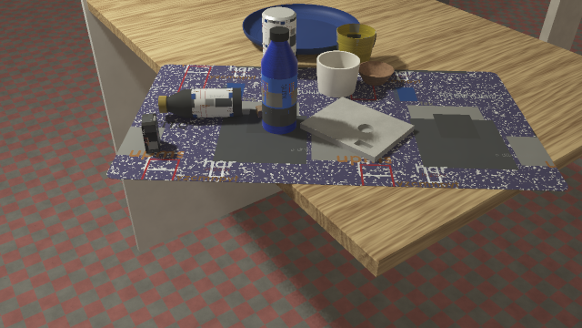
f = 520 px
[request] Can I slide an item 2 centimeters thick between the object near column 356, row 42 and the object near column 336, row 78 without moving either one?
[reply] yes
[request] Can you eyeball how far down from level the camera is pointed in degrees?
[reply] about 36 deg
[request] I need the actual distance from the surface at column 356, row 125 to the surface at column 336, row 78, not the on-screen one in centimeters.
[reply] about 12 centimeters
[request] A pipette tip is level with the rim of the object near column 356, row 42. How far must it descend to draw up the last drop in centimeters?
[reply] about 7 centimeters
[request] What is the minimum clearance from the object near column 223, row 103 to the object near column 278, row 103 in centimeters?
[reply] about 4 centimeters
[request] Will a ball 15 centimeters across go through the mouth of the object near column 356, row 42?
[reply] no
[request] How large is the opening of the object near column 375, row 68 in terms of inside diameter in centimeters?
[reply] about 7 centimeters
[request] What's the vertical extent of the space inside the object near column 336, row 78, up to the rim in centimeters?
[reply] about 6 centimeters
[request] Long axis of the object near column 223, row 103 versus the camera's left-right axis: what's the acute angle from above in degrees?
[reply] about 5 deg
